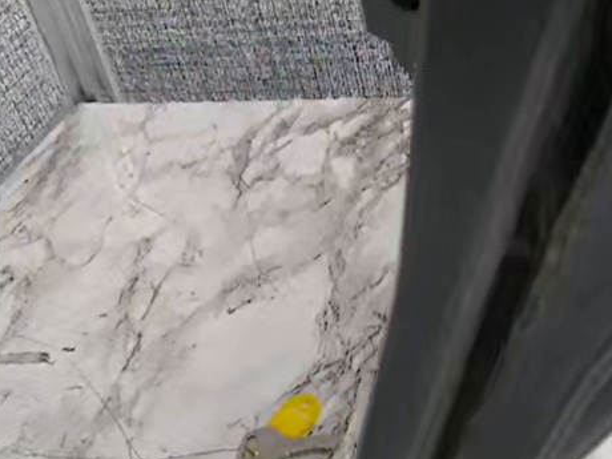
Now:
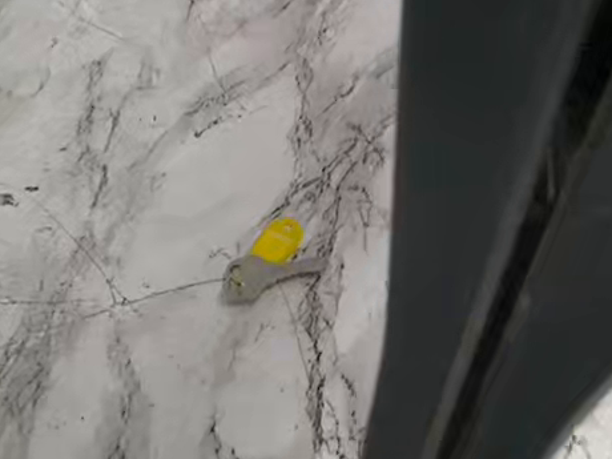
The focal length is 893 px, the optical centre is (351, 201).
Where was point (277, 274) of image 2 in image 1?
[291, 448]
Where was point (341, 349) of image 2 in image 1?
out of view
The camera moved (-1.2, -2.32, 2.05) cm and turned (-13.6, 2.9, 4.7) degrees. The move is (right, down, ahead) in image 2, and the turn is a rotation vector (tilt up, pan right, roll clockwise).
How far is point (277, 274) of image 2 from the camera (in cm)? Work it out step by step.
Match in image 1: (291, 448)
Lens distortion: small, but non-square pixels can throw off triangulation
Depth by eye ≈ 44.4 cm
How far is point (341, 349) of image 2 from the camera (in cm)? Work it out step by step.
Match in image 1: out of view, so can't triangulate
Depth by eye ≈ 41.3 cm
